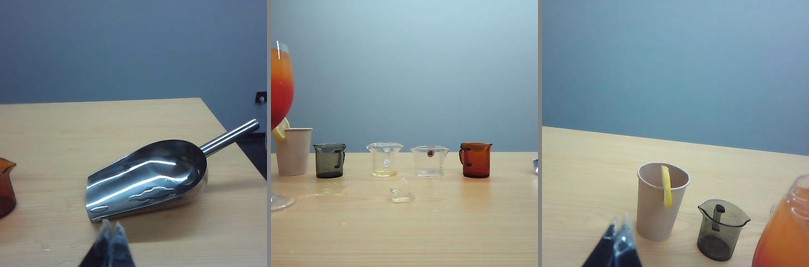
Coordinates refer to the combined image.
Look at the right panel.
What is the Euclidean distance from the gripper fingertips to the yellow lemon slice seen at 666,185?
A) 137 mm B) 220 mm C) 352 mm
B)
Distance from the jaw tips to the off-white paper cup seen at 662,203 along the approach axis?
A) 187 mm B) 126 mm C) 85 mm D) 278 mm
A)
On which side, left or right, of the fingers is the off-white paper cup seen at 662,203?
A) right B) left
A)
